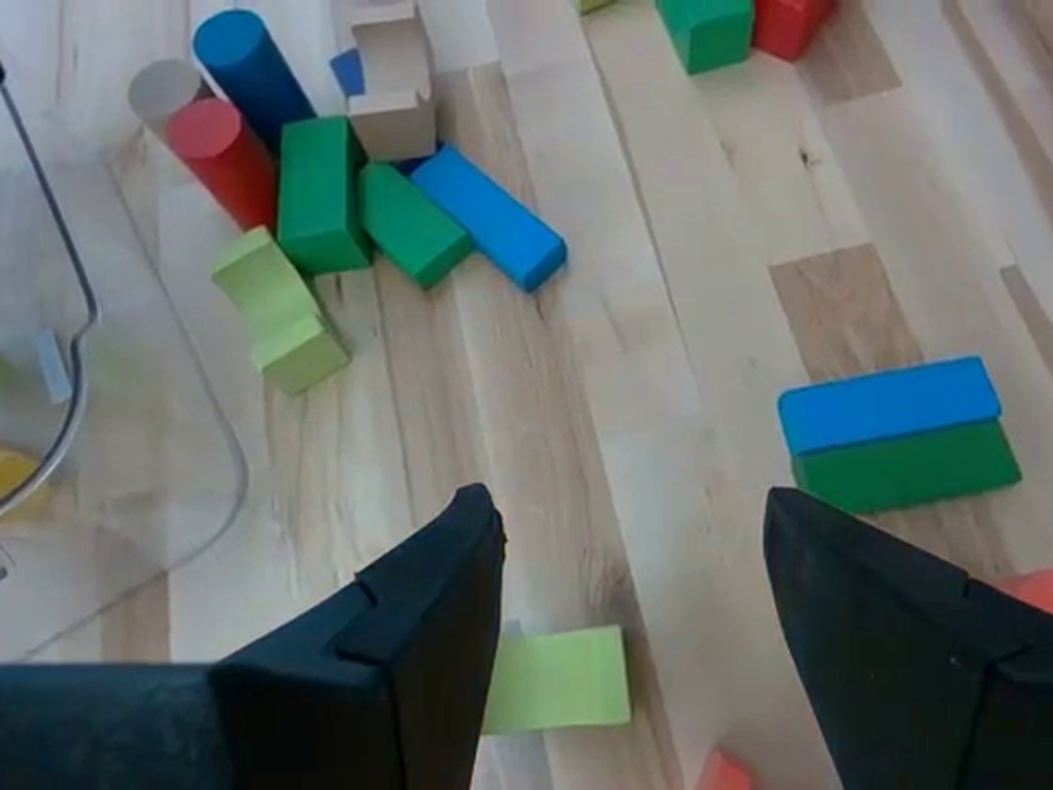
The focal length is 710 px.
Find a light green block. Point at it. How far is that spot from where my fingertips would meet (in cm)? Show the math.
Where the fingertips would meet: pixel (634, 527), depth ≈ 11.0 cm
Light green block: pixel (560, 679), depth ≈ 23.8 cm
Ahead = object depth - fingertip depth = 23.8 - 11.0 = 12.8 cm
Right of the fingertips ≈ -1.3 cm
Down from the fingertips ≈ 7.3 cm
Total distance = √(ahead² + right² + down²) = √(12.8² + (-1.3)² + 7.3²) = 14.8 cm
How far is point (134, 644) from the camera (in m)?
0.269
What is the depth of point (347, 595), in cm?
7.1
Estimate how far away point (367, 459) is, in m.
0.287
